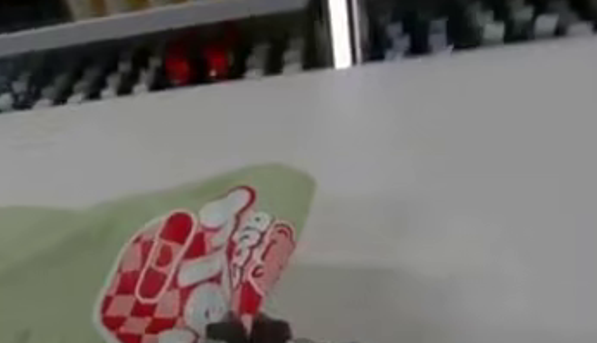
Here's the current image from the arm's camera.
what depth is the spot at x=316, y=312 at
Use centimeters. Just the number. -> 27.8
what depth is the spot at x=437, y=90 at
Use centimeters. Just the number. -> 44.1
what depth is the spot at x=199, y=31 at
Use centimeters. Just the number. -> 118.2
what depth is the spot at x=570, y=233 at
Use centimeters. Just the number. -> 30.3
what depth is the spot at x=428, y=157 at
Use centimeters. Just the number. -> 37.4
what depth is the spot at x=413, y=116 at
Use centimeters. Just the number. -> 41.7
